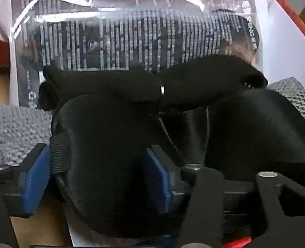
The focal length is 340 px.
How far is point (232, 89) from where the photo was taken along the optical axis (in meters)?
0.237

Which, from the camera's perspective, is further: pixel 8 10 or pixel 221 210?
pixel 8 10

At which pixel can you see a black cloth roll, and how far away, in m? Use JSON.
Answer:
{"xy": [148, 80], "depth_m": 0.227}

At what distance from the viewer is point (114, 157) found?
0.150 m

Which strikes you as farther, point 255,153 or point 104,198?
point 255,153

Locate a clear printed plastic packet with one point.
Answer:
(134, 33)

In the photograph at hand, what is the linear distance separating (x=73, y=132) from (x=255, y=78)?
0.495 feet

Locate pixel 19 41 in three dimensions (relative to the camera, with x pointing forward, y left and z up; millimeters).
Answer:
(225, 96, 58)

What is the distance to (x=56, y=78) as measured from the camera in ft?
0.673

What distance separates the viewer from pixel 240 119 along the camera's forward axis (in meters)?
0.206

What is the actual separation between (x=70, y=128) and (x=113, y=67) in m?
0.114

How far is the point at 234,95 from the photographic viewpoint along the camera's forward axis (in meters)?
0.216

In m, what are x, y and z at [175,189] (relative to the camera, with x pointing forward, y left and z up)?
(0.102, -0.007, -0.020)

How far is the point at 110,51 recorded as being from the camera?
0.830ft

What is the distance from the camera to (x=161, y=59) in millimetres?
266

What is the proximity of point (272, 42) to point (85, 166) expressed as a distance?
0.843 feet

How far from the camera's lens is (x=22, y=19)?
8.84 inches

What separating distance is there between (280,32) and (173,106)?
0.556 feet

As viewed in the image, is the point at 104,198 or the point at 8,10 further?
the point at 8,10

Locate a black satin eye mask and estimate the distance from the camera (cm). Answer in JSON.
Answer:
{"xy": [102, 128], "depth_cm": 15.6}
